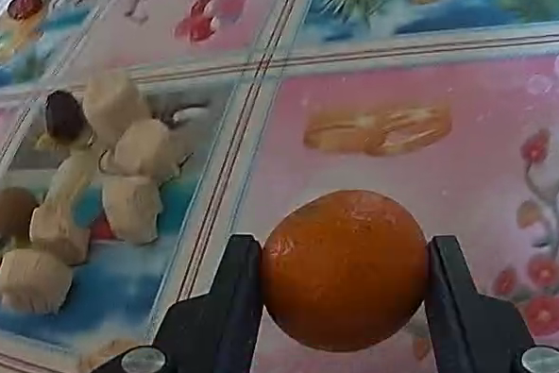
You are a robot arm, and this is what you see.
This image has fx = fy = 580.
| the orange near [347, 261] width across (millimetres) | 31 |
| farther of the orange near [347, 261] and the pale peeled chunk near [131, 201] | pale peeled chunk |
